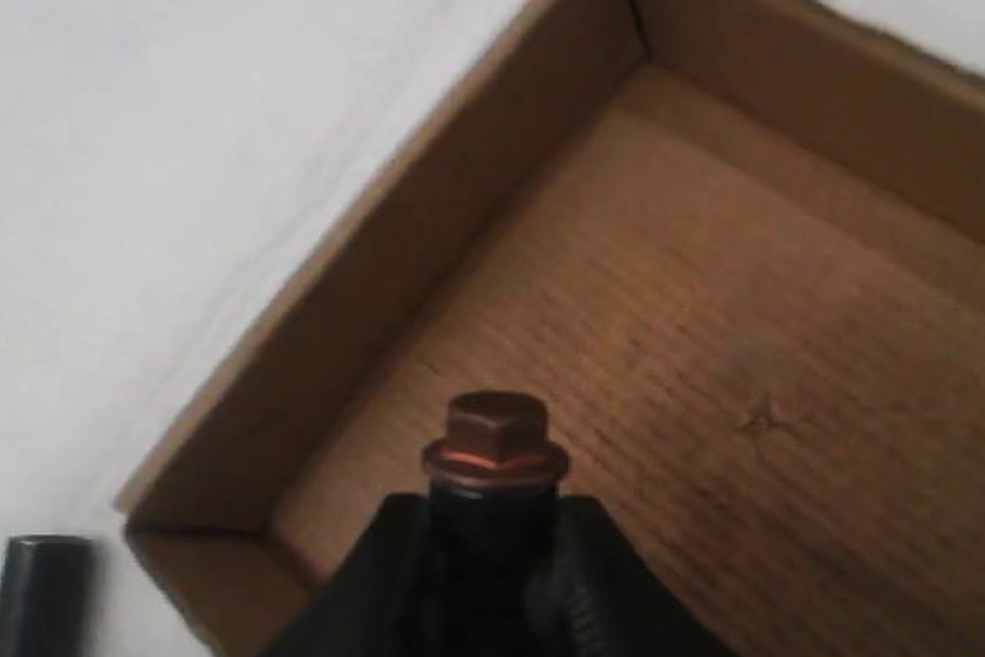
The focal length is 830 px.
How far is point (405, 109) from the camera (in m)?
0.217
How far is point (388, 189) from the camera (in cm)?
16.4
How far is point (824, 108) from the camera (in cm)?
16.4
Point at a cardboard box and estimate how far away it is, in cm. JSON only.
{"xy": [378, 279], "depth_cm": 17.6}
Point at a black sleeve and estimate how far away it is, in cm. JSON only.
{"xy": [492, 608], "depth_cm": 10.3}
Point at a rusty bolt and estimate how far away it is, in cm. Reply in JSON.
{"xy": [495, 439], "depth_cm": 10.1}
